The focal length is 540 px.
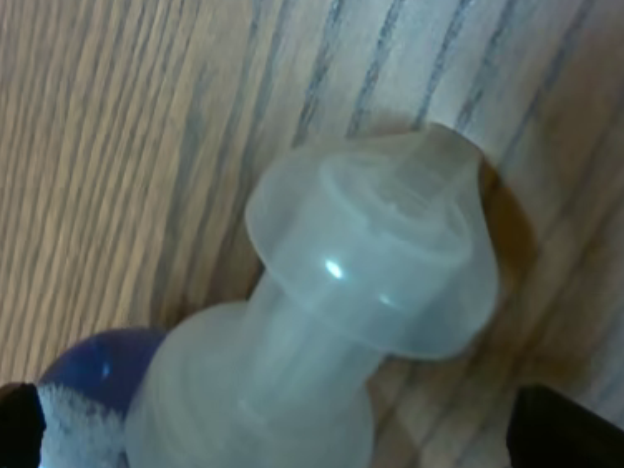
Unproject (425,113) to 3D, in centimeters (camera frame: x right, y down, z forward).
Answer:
(2.3, -2.4, 10.9)

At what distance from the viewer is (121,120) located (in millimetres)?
135

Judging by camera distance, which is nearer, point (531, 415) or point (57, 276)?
point (531, 415)

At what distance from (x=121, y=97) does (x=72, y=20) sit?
0.079ft

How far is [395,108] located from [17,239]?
0.12m

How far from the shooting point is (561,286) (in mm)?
109

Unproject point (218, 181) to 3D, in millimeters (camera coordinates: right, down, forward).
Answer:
(-23, -13, 130)

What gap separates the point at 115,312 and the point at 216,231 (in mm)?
46

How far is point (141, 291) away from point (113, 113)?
4.9cm

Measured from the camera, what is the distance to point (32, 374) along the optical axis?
0.18 m

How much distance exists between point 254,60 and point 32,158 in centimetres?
7.7

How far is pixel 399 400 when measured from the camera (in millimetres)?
129

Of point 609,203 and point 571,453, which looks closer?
point 571,453

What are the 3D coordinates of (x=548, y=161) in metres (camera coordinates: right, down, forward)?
(0.044, -0.014, 0.104)

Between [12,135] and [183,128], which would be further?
[12,135]

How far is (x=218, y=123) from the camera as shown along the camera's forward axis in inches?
4.95

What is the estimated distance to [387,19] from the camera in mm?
107

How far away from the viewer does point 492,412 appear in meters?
0.12

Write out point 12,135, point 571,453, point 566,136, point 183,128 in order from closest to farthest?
point 571,453 → point 566,136 → point 183,128 → point 12,135

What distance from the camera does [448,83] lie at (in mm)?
106

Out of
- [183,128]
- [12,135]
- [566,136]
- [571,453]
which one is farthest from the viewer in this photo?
[12,135]

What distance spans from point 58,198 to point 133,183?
28mm

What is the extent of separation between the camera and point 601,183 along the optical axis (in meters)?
0.10
